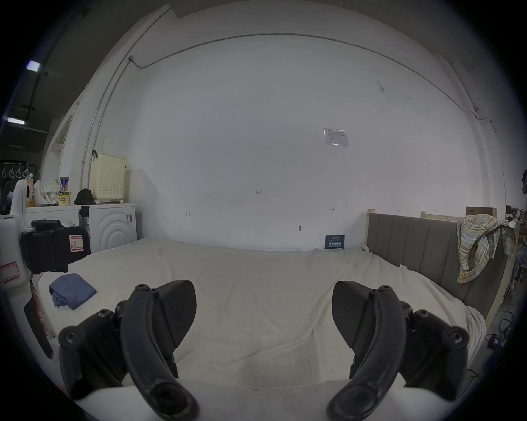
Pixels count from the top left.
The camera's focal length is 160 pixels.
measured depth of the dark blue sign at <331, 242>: 47.7 in
